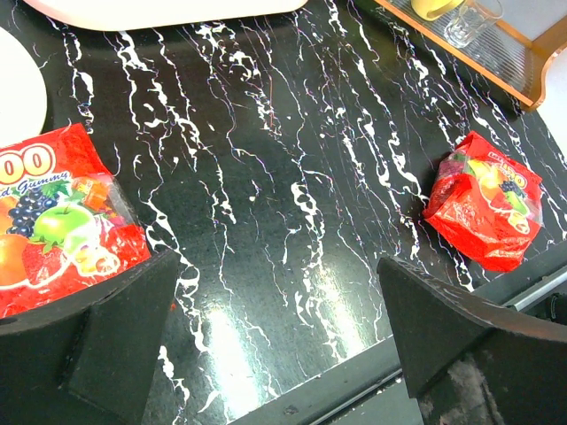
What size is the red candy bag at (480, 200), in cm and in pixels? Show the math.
Actual size ~ 13.8 cm
Edge pixels: (439, 172), (533, 237)
Apparent size = sqrt((533 - 439)**2 + (237 - 172)**2) = 114 px
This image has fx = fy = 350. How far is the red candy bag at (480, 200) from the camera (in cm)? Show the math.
Depth = focal length * actual size / apparent size = 350 * 13.8 / 114 = 42.4 cm
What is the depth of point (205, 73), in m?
0.414
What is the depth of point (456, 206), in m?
0.421
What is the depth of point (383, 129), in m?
0.491
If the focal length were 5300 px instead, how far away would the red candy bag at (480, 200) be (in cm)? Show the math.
Depth = focal length * actual size / apparent size = 5300 * 13.8 / 114 = 641.6 cm
